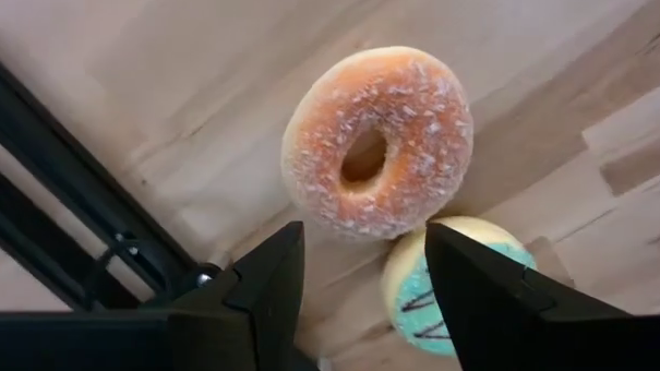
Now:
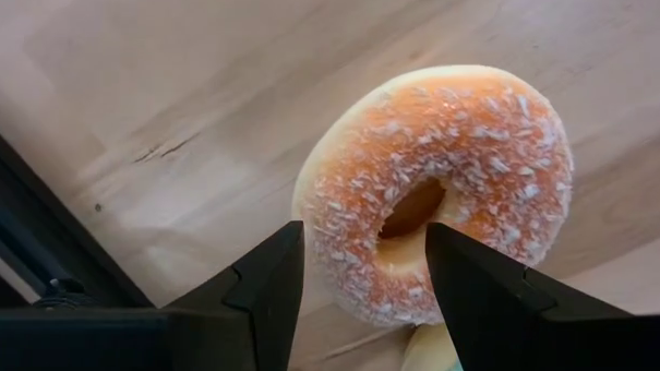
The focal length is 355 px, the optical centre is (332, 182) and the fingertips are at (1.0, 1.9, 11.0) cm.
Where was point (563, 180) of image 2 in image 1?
[460, 119]
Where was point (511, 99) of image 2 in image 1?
[412, 66]
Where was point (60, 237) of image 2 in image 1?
[118, 206]
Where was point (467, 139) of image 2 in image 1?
[384, 95]
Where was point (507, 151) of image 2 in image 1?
[413, 101]
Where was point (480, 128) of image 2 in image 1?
[392, 87]
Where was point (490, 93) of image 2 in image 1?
[398, 63]
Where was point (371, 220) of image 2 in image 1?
[330, 160]
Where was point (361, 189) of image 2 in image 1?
[321, 138]
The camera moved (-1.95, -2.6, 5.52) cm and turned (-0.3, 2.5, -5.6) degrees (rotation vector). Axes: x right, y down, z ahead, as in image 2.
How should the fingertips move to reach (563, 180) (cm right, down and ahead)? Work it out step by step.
Match in image 1: (460, 119)
Lens distortion: small
Corrected for the turn = (460, 119) rotated by (0.3, -2.5, 5.6) degrees = (448, 130)
Disparity in x = 448 - 563 = -115 px
Pixels from centre = 448 - 332 = 116 px
Depth = (focal length · move right - pixels from centre · move ahead) / disparity = (355 · (-1.95) - 116 · 5.52) / (-115) = (-692.25 - 640.32) / (-115) = -1332.57 / (-115) = 11.6 cm
Right of the camera = (x - centre x) · depth / focal length = (563 - 332) · 11.6 / 355 = 7.5 cm
Down from the camera = (y - centre y) · depth / focal length = (180 - 182) · 11.6 / 355 = -0.1 cm
From the fingertips = (right, down, depth) - fingertips = (7.5, -0.1, 11.6) - (1.0, 1.9, 11.0) = (6.5, -2.0, 0.6) cm
Between the fingers? no
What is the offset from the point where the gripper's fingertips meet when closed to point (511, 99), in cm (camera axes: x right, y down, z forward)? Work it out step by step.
Match in image 1: (412, 66)
Lens distortion: small
Corrected for the turn = (412, 66) rotated by (0.3, -2.5, 5.6) degrees = (407, 73)
Disparity in x = 407 - 511 = -104 px
Pixels from centre = 407 - 332 = 75 px
Depth = (focal length · move right - pixels from centre · move ahead) / disparity = (355 · (-1.95) - 75 · 5.52) / (-104) = (-692.25 - 414) / (-104) = -1106.25 / (-104) = 10.6 cm
Right of the camera = (x - centre x) · depth / focal length = (511 - 332) · 10.6 / 355 = 5.3 cm
Down from the camera = (y - centre y) · depth / focal length = (99 - 182) · 10.6 / 355 = -2.5 cm
From the fingertips = (right, down, depth) - fingertips = (5.3, -2.5, 10.6) - (1.0, 1.9, 11.0) = (4.3, -4.4, -0.4) cm
Between the fingers? no
